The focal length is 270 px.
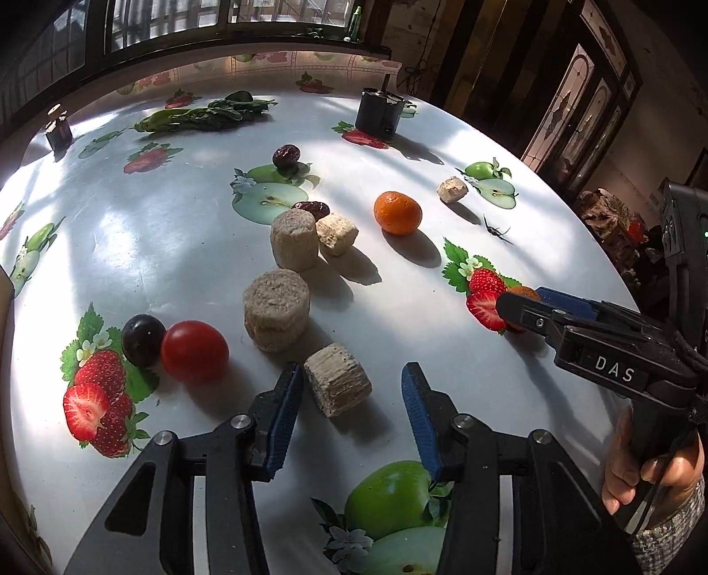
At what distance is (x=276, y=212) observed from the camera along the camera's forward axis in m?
0.188

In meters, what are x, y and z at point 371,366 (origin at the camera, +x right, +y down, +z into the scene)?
(0.009, 0.035, 0.137)

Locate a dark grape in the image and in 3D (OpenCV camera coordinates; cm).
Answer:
(143, 339), at (-9.9, 2.0, 9.9)

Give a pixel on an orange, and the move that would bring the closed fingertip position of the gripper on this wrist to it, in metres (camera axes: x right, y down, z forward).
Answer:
[397,212], offset (0.031, -0.093, 0.047)

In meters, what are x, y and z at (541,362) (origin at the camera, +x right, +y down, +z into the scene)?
(0.136, 0.047, 0.158)

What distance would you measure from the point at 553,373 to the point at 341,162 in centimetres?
26.7

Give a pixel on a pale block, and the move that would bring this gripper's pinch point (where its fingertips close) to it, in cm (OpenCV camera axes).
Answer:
[339, 381], offset (-0.5, -0.2, -2.7)

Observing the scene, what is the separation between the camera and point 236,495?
0.047 m

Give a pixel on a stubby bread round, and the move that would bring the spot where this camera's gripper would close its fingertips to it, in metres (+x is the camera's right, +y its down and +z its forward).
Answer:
[275,316], offset (-0.032, -0.027, -0.020)

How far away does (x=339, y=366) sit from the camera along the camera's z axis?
4.19 inches

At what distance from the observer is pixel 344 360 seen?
0.356 feet

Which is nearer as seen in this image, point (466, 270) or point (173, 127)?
point (466, 270)

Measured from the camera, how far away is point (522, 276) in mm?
207

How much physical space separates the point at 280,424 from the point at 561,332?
131 mm

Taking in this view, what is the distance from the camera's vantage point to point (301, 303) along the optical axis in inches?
4.58

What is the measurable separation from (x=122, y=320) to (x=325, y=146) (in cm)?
25.7

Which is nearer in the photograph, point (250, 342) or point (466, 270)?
point (250, 342)

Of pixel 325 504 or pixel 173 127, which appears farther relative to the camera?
pixel 173 127

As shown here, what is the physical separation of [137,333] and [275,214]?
126 millimetres

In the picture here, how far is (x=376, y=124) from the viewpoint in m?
0.300

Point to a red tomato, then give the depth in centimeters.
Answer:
[195, 352], 9.8 centimeters

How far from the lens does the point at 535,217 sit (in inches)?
10.21

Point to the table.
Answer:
(133, 248)
